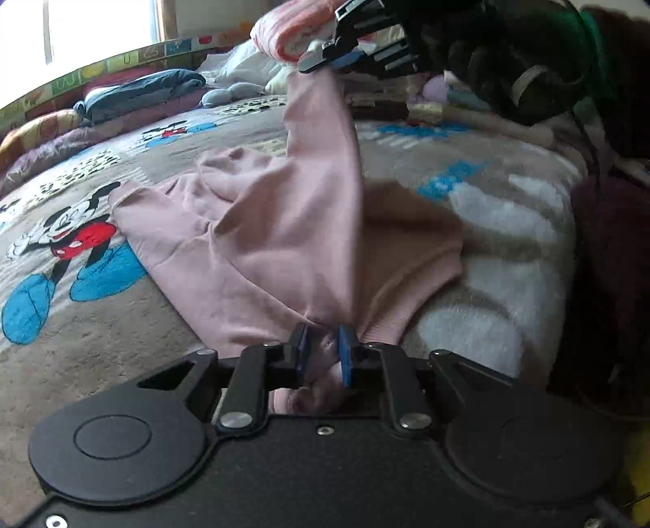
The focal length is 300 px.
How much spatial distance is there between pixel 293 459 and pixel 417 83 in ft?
3.235

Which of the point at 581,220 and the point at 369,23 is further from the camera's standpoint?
the point at 581,220

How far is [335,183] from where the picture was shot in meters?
0.197

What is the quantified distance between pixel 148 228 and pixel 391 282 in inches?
7.97

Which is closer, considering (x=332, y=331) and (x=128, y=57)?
(x=332, y=331)

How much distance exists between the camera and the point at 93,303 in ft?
0.578

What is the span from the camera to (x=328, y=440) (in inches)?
2.11

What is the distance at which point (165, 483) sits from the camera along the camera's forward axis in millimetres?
37

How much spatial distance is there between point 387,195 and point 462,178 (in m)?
0.151

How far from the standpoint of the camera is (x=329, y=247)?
0.174 meters

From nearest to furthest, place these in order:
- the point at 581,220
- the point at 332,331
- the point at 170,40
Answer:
the point at 332,331, the point at 581,220, the point at 170,40

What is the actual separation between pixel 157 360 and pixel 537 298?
0.815 ft

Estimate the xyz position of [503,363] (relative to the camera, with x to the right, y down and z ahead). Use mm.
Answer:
(99, 58, 141)

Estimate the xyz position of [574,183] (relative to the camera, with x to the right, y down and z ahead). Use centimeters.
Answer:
(39.0, -12.1, 34.5)

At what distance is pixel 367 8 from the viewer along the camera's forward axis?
173mm

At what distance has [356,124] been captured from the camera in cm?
53.1

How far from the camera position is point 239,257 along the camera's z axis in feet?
0.620
